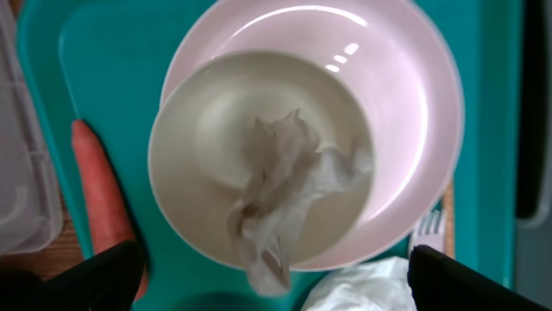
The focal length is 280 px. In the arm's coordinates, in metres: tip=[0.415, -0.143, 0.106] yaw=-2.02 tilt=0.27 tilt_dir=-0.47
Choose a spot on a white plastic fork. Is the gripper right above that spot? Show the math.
White plastic fork: pixel (428, 233)
Spot straight below the gripper: (274, 213)
Error right in the image ~ 0.112 m
Error up in the image ~ -0.041 m
Image right, in the arm's axes = (cos(yaw), sin(yaw)) = (cos(-2.02), sin(-2.02)) = (-0.434, -0.901)
Image up, in the arm's axes = (-sin(yaw), cos(yaw)) = (0.901, -0.434)
Move = error right * image right + error up * image up = 0.112 * (-0.434, -0.901) + (-0.041) * (0.901, -0.434) = (-0.086, -0.083) m
Goal = tip + move = (0.415, -0.143) + (-0.086, -0.083) = (0.329, -0.226) m
Distance to move = sqrt((-0.086)**2 + (-0.083)**2) = 0.120 m
Lined up (within 0.02 m)? 0.120 >= 0.02, so no
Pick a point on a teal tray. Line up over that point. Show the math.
Teal tray: pixel (97, 44)
Spot straight below the gripper: (274, 213)
Error right in the image ~ -0.116 m
Error up in the image ~ 0.087 m
Image right, in the arm's axes = (cos(yaw), sin(yaw)) = (cos(-2.02), sin(-2.02)) = (-0.434, -0.901)
Image up, in the arm's axes = (-sin(yaw), cos(yaw)) = (0.901, -0.434)
Move = error right * image right + error up * image up = -0.116 * (-0.434, -0.901) + 0.087 * (0.901, -0.434) = (0.129, 0.067) m
Goal = tip + move = (0.415, -0.143) + (0.129, 0.067) = (0.544, -0.076) m
Distance to move = sqrt(0.129**2 + 0.067**2) = 0.145 m
Lined up before moving (within 0.02 m)? 0.145 >= 0.02, so no
